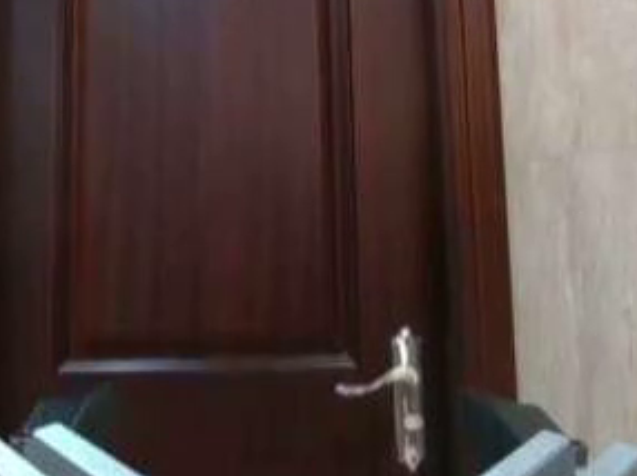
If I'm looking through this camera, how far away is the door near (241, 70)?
42.1 in

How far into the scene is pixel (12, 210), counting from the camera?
41.0 in

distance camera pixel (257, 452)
40.8 in

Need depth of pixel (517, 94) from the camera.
39.2 in

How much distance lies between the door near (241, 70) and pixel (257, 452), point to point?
16.4 in

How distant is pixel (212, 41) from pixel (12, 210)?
14.0 in

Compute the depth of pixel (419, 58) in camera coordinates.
42.0 in

